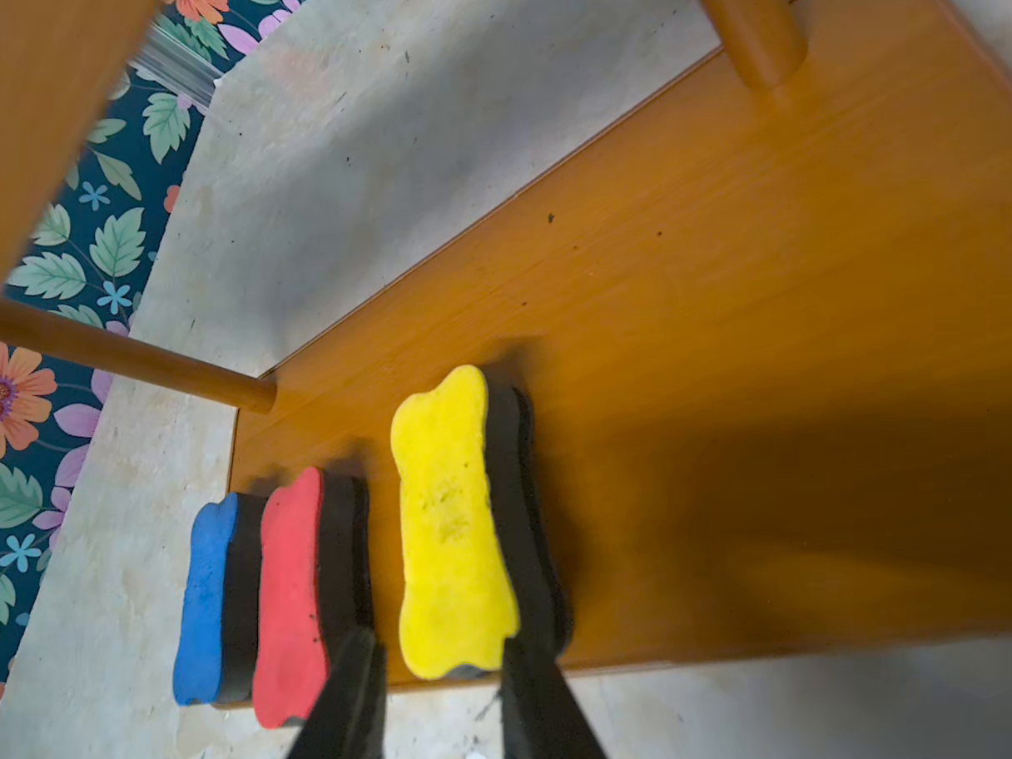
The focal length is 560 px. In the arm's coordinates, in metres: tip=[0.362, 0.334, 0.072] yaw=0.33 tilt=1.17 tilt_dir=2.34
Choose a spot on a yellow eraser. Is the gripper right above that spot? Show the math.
Yellow eraser: pixel (454, 536)
Going straight down, the gripper lands at: (589, 667)
Gap right in the picture ≈ -0.019 m
Gap up in the picture ≈ 0.027 m
Picture right, in the arm's axes = (cos(yaw), sin(yaw)) = (cos(0.33), sin(0.33)) = (0.946, 0.324)
Picture up, in the arm's axes = (-sin(yaw), cos(yaw)) = (-0.324, 0.946)
Move = gap right × picture right + gap up × picture up = -0.019 × (0.946, 0.324) + 0.027 × (-0.324, 0.946) = (-0.027, 0.019) m
Goal = tip + move = (0.362, 0.334) + (-0.027, 0.019) = (0.335, 0.353) m
Length of the move = √((-0.027)² + 0.019²) = 0.033 m
Lined up (within 0.02 m)? 0.033 ≥ 0.02, so no
